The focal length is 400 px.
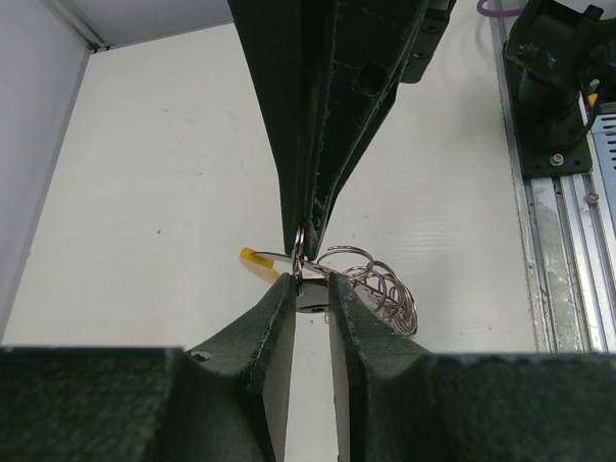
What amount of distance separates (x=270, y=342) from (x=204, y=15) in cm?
80.0

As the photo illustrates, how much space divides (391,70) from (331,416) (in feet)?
1.291

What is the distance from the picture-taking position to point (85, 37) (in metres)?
0.786

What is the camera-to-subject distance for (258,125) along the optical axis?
585 millimetres

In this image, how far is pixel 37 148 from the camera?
680 mm

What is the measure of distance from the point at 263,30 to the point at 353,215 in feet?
1.304

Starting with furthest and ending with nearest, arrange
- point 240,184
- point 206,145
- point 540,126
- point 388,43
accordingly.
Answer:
1. point 206,145
2. point 240,184
3. point 540,126
4. point 388,43

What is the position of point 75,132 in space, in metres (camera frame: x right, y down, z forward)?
(-0.405, -0.173, 0.698)

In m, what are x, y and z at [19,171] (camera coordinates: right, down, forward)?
(-0.468, -0.096, 0.649)

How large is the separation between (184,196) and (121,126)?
7.97 inches

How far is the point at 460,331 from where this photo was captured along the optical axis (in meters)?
0.411

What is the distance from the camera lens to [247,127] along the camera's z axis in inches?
23.23

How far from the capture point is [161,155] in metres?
0.620

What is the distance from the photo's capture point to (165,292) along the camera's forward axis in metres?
0.531

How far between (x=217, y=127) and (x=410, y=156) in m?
0.293

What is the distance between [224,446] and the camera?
51mm

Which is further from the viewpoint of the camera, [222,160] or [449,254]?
[222,160]

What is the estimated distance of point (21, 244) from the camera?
63.2cm

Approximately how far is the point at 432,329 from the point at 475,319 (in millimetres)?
45

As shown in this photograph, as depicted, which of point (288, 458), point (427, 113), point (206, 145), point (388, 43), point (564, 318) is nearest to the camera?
point (388, 43)

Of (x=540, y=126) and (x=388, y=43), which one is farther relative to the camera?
(x=540, y=126)

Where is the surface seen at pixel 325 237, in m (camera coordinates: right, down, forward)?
(0.022, 0.008, 0.492)
